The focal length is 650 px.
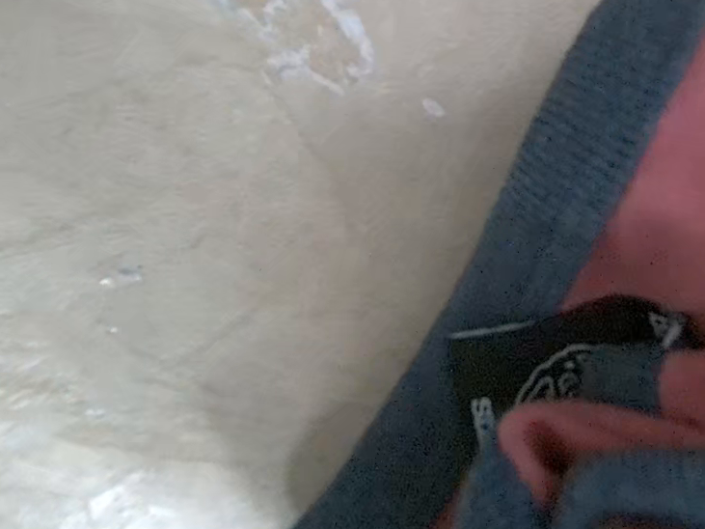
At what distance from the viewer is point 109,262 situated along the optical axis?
12.7cm

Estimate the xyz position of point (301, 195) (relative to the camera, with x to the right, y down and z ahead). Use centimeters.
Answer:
(-0.8, -1.2, 12.4)

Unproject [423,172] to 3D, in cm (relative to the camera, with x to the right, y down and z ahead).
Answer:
(1.3, -1.6, 12.2)

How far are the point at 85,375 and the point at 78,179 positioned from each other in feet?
0.102

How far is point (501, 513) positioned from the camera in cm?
8.6

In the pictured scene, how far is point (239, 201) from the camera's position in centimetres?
12.5

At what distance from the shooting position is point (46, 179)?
4.97 inches

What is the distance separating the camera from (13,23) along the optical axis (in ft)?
0.405

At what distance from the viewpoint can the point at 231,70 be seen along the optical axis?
122 mm

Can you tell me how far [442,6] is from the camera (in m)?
0.118

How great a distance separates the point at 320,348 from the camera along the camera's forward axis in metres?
0.127

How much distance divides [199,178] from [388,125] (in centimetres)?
3.3

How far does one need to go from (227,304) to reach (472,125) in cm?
5.3

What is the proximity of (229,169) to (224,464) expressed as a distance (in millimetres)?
49

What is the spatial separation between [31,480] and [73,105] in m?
0.059

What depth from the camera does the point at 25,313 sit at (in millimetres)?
129

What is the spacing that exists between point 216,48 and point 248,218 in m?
0.028

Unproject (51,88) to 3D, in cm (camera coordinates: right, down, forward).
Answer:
(-4.7, -2.8, 12.4)
